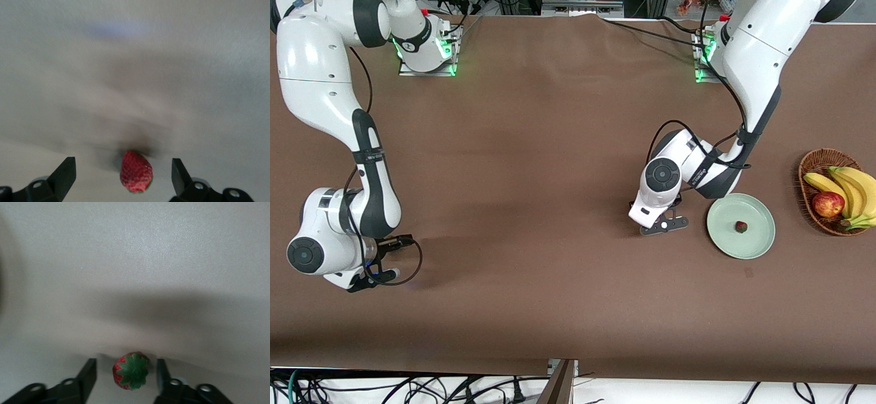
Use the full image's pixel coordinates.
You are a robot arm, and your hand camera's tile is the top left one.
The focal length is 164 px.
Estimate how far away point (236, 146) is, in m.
0.156
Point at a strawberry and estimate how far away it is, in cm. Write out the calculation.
Pixel: (135, 171)
Endpoints: (127, 188), (143, 157)
Apparent span = sqrt((143 - 127)^2 + (188 - 157)^2) = 35 px
True span: about 3.1 cm
Distance from the camera = focal length * true span / apparent span = 164 * 3.1 / 35 = 14.5 cm
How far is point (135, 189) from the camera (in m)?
0.146
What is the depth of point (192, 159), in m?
0.164
